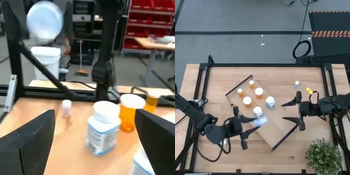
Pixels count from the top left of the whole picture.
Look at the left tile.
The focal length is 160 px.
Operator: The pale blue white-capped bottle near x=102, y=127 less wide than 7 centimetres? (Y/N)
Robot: Y
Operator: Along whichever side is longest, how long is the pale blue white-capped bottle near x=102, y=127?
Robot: Best guess, 9.0 centimetres.
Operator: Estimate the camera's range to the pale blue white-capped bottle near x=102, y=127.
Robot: Close to 23.4 centimetres.
